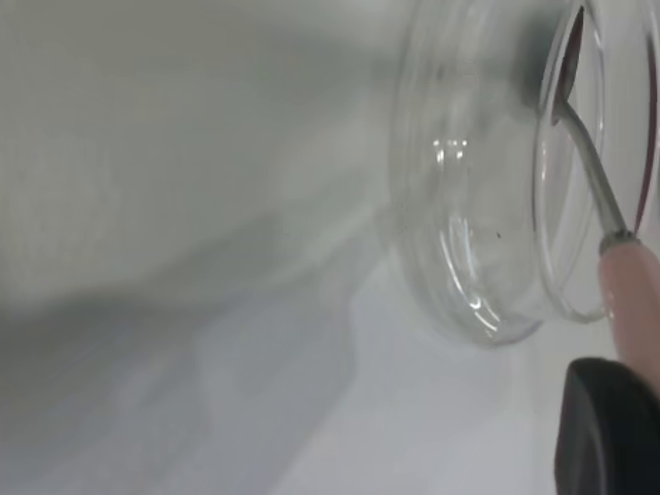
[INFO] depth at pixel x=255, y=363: 14 centimetres.
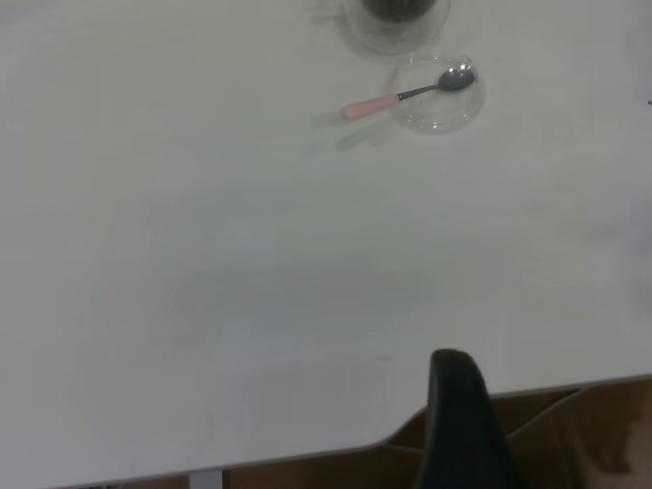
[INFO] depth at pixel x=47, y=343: 49 centimetres.
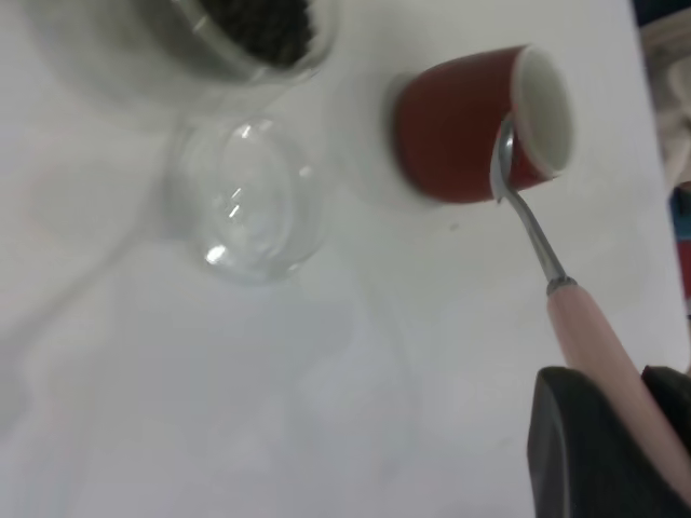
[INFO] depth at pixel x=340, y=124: 39 centimetres.
